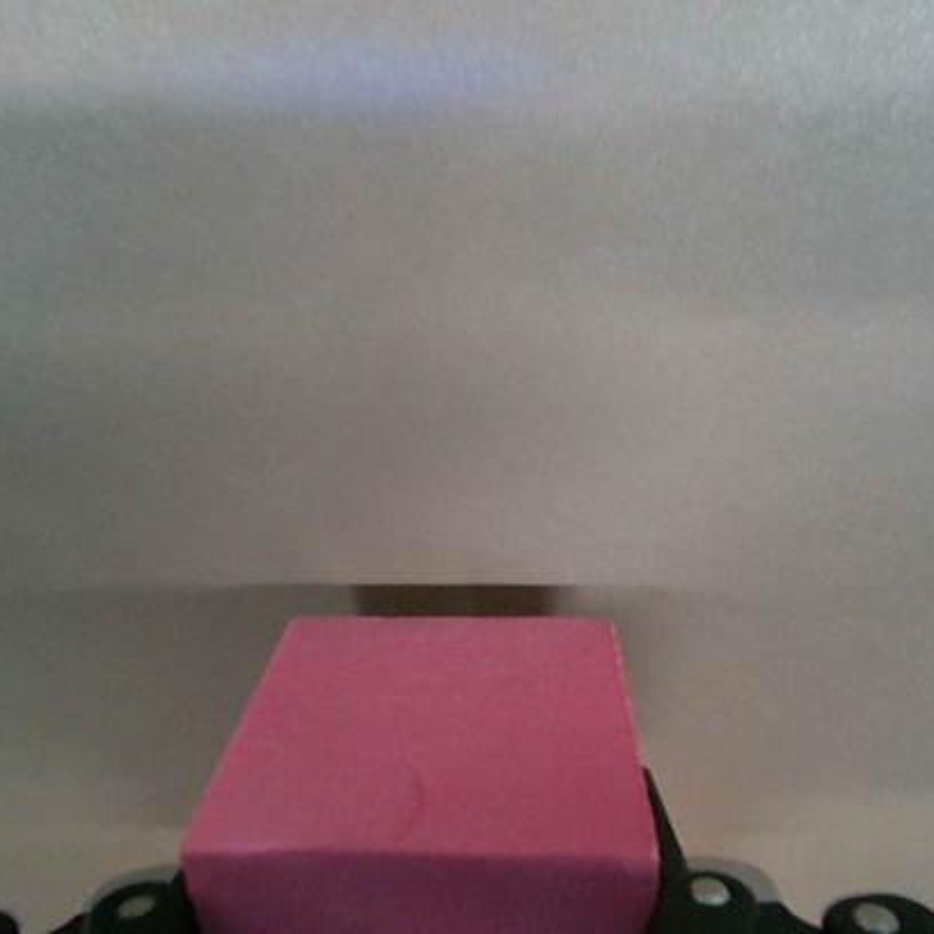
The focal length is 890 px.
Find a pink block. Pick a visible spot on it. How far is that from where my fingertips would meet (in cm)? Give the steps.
Where the fingertips would meet: at (451, 802), depth ≈ 16.4 cm
Pink block: at (420, 848), depth ≈ 11.3 cm
Ahead = object depth - fingertip depth = 11.3 - 16.4 = -5.1 cm
Right of the fingertips ≈ -0.1 cm
Down from the fingertips ≈ -1.3 cm
Total distance = sqrt(ahead^2 + right^2 + down^2) = sqrt((-5.1)^2 + (-0.1)^2 + (-1.3)^2) = 5.3 cm
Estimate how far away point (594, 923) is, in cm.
11.6
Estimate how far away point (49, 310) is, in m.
0.160
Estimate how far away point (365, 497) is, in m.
0.174
